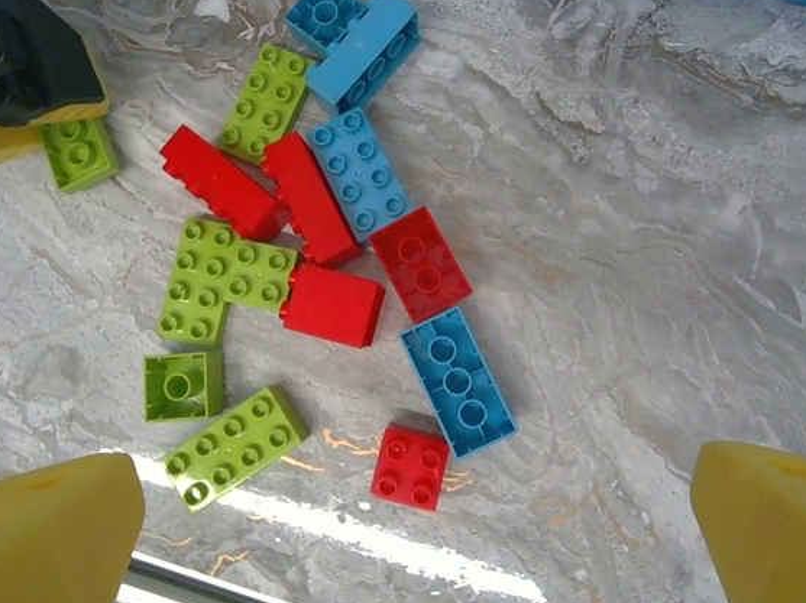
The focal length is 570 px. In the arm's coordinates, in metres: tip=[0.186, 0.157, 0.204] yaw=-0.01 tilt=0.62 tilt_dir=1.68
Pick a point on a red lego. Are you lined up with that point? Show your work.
Red lego: at (423, 268)
Going straight down, the gripper lands at: (447, 398)
Error right in the image ≈ -0.010 m
Error up in the image ≈ 0.062 m
Image right, in the arm's axes = (cos(yaw), sin(yaw)) = (cos(-0.01), sin(-0.01)) = (1.000, -0.010)
Image up, in the arm's axes = (-sin(yaw), cos(yaw)) = (0.010, 1.000)
Move = error right × image right + error up × image up = -0.010 × (1.000, -0.010) + 0.062 × (0.010, 1.000) = (-0.009, 0.062) m
Goal = tip + move = (0.186, 0.157) + (-0.009, 0.062) = (0.177, 0.219) m
Length of the move = √((-0.009)² + 0.062²) = 0.063 m
Lined up (within 0.02 m)? 0.063 ≥ 0.02, so no
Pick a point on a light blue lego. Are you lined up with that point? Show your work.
Light blue lego: at (442, 347)
Going straight down, the gripper lands at: (447, 398)
Error right in the image ≈ -0.002 m
Error up in the image ≈ 0.024 m
Image right, in the arm's axes = (cos(yaw), sin(yaw)) = (cos(-0.01), sin(-0.01)) = (1.000, -0.010)
Image up, in the arm's axes = (-sin(yaw), cos(yaw)) = (0.010, 1.000)
Move = error right × image right + error up × image up = -0.002 × (1.000, -0.010) + 0.024 × (0.010, 1.000) = (-0.002, 0.024) m
Goal = tip + move = (0.186, 0.157) + (-0.002, 0.024) = (0.184, 0.181) m
Length of the move = √((-0.002)² + 0.024²) = 0.024 m
Lined up (within 0.02 m)? 0.024 ≥ 0.02, so no
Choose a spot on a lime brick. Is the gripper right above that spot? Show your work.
Lime brick: at (265, 427)
Going straight down, the gripper lands at: (447, 398)
Error right in the image ≈ -0.087 m
Error up in the image ≈ -0.012 m
Image right, in the arm's axes = (cos(yaw), sin(yaw)) = (cos(-0.01), sin(-0.01)) = (1.000, -0.010)
Image up, in the arm's axes = (-sin(yaw), cos(yaw)) = (0.010, 1.000)
Move = error right × image right + error up × image up = -0.087 × (1.000, -0.010) + (-0.012) × (0.010, 1.000) = (-0.087, -0.011) m
Goal = tip + move = (0.186, 0.157) + (-0.087, -0.011) = (0.099, 0.146) m
Length of the move = √((-0.087)² + (-0.011)²) = 0.088 m
Lined up (within 0.02 m)? 0.088 ≥ 0.02, so no
